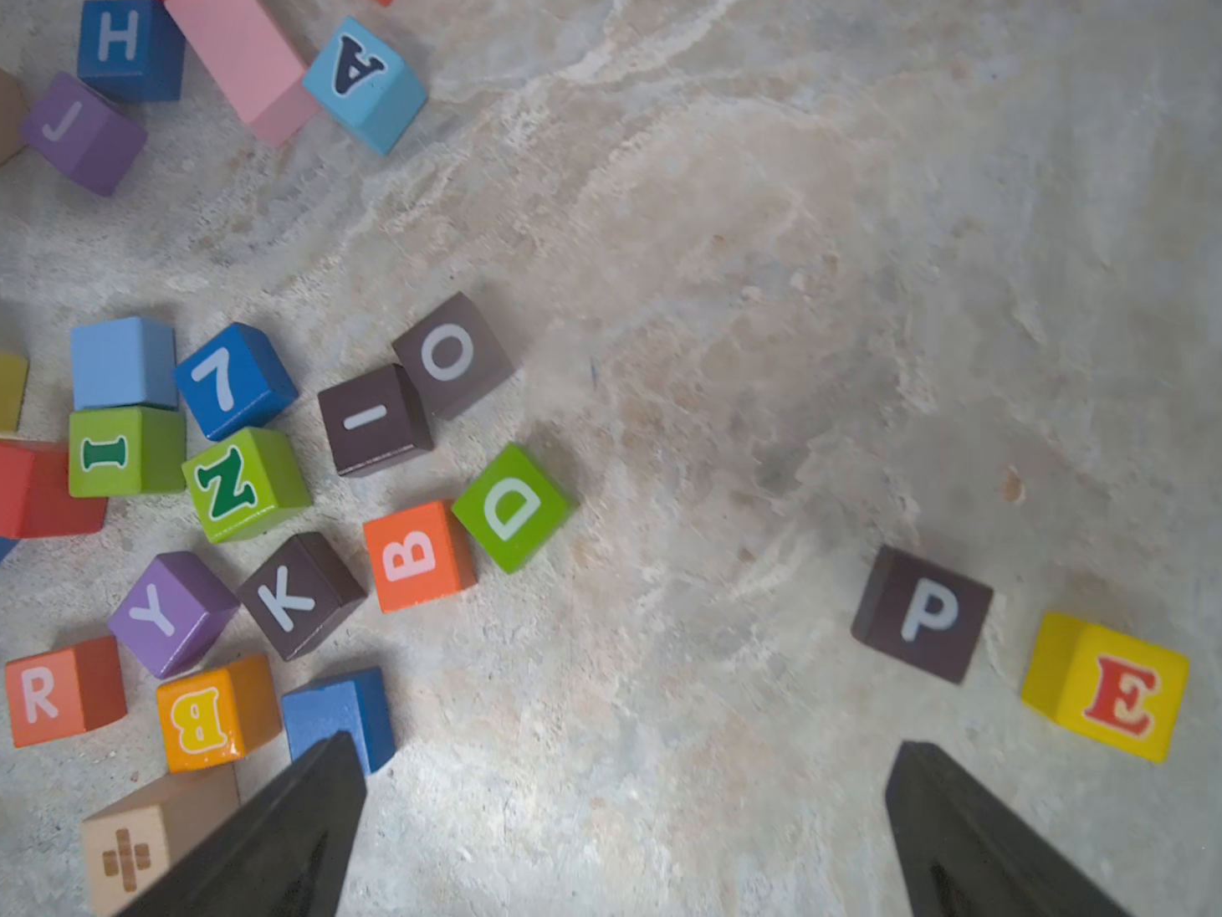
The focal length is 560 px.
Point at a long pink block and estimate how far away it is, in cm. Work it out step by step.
Position in the image: (236, 36)
Endpoints: (212, 74), (278, 26)
Apparent span = sqrt((278 - 212)^2 + (74 - 26)^2) = 82 px
Actual span ≈ 3.0 cm
Distance from the camera = focal length * actual span / apparent span = 560 * 3.0 / 82 = 20.5 cm
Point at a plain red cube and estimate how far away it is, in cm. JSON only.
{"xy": [12, 500], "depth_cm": 19.5}
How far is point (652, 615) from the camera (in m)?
0.20
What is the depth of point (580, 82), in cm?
21.1
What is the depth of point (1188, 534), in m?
0.18
